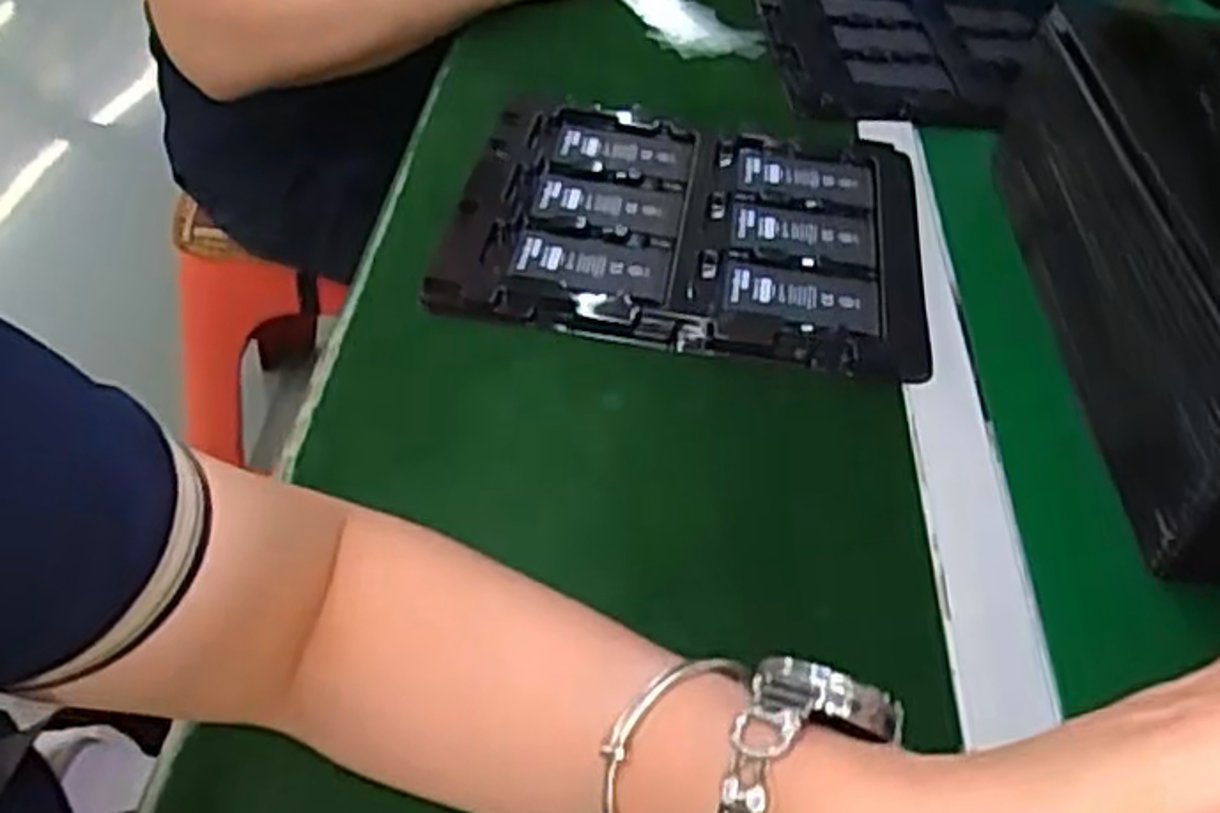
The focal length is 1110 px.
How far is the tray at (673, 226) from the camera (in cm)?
67.3
